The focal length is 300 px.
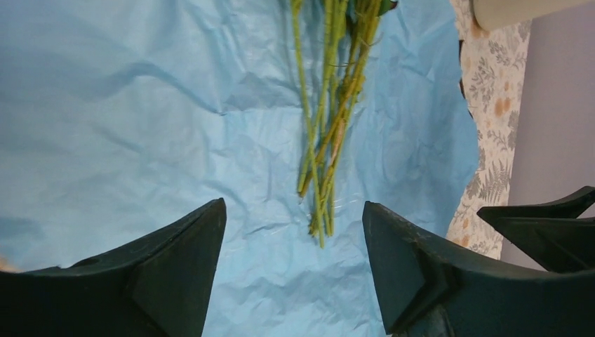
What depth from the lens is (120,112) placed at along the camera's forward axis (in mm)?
214

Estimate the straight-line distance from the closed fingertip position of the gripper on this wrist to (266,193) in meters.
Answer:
0.166

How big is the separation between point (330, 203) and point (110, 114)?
0.795ft

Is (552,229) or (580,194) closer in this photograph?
(552,229)

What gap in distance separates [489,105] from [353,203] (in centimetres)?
40.8

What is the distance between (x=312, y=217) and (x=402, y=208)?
149 millimetres

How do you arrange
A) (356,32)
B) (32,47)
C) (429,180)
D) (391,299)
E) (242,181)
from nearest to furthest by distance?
(391,299), (32,47), (242,181), (356,32), (429,180)

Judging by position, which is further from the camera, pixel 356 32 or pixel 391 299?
pixel 356 32

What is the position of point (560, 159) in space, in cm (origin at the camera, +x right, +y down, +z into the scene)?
(56.7, -2.7, 64.6)

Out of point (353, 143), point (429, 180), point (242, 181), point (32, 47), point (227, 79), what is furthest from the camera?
point (429, 180)

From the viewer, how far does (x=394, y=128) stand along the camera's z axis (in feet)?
1.342

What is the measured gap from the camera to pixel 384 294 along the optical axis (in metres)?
0.114

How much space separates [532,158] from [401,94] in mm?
489

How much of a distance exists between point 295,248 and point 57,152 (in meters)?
0.237

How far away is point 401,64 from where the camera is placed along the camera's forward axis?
0.409 m

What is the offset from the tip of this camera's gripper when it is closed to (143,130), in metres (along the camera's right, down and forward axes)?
(-0.115, -0.050, 0.077)

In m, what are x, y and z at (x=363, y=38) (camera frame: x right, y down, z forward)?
(0.068, -0.140, 0.316)

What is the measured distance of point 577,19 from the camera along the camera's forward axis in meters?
0.624

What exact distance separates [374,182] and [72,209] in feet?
1.072

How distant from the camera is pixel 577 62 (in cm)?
62.5

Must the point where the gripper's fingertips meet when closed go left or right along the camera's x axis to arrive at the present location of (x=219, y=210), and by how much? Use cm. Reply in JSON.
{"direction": "left", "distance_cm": 3.5}

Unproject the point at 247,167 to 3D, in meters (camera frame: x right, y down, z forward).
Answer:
(-0.050, -0.004, 0.294)

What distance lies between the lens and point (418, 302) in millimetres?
83

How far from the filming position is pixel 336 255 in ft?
1.253

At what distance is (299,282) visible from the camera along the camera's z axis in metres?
0.350

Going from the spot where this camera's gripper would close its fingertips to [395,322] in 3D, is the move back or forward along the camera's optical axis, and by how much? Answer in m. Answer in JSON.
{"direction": "back", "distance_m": 0.047}

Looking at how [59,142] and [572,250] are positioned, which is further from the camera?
[572,250]
